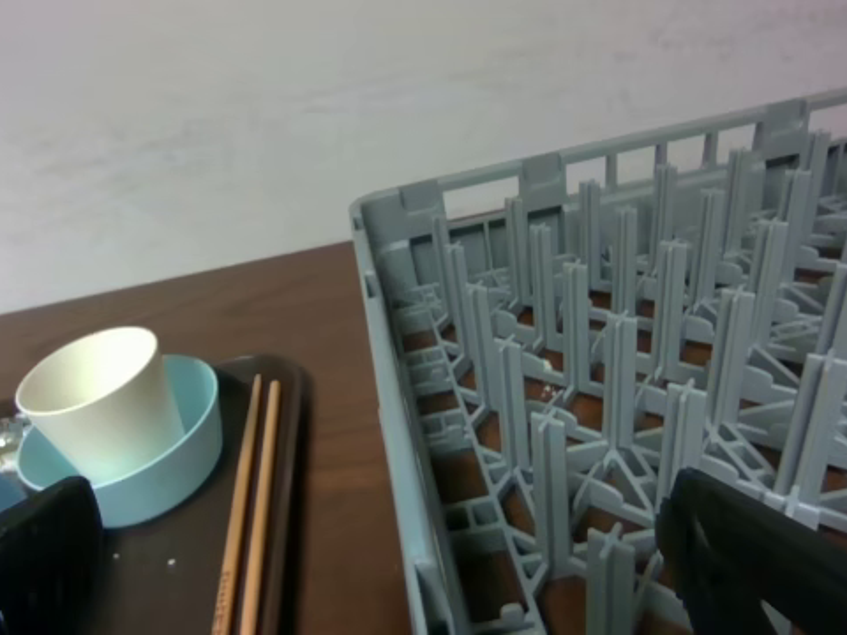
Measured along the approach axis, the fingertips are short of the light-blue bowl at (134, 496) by 6.7 inches.
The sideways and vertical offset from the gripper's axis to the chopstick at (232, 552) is 2.8 inches to the left and 6.3 inches down.
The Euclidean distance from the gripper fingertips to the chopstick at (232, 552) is 8.9 inches.
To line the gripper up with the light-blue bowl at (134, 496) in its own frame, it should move 5.1 inches to the left and 5.9 inches down.
